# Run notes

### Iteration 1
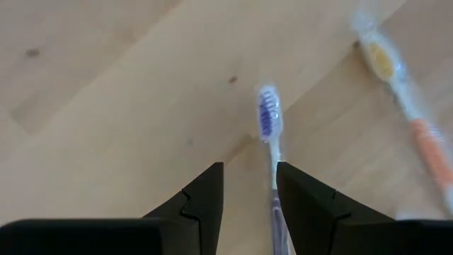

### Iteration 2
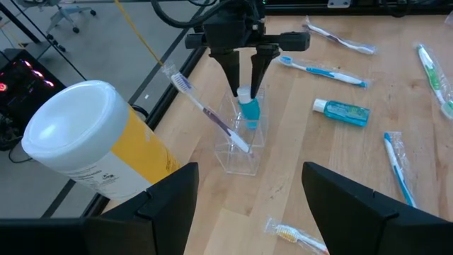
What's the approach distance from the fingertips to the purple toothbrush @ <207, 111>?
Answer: 9.6 in
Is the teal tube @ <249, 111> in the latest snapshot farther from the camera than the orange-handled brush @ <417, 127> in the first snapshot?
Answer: yes
